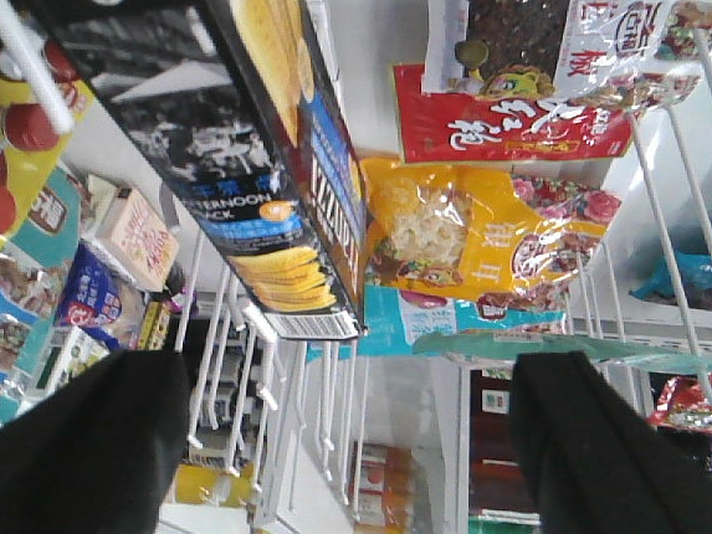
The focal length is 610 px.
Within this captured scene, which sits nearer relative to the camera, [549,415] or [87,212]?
[549,415]

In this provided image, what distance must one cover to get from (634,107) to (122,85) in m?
0.410

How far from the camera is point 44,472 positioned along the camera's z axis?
83mm

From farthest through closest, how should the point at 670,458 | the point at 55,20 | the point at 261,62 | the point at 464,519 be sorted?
1. the point at 464,519
2. the point at 261,62
3. the point at 55,20
4. the point at 670,458

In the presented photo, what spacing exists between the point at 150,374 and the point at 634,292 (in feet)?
2.770

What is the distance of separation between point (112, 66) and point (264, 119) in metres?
0.035

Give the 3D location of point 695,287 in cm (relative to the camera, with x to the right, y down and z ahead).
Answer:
(42.0, 2.5, 76.5)

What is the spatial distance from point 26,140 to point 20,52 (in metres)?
0.293

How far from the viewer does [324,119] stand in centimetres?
22.3

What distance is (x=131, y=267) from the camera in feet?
2.695

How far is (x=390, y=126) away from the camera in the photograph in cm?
63.7

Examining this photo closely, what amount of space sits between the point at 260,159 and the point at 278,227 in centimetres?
3.0

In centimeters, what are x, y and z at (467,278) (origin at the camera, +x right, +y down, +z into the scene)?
(13.4, 1.4, 73.6)

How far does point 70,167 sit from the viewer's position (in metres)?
0.765

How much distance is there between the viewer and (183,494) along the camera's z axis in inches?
42.92

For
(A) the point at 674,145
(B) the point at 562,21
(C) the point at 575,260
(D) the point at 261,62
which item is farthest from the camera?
(C) the point at 575,260

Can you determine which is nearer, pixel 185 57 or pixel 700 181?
pixel 185 57

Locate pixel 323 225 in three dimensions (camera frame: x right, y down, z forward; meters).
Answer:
(-0.011, -0.014, 0.201)

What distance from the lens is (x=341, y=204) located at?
231 mm

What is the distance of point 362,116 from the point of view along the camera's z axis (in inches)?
24.73

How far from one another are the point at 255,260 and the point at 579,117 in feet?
1.392

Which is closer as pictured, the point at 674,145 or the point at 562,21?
the point at 562,21

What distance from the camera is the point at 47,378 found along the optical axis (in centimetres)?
72.1
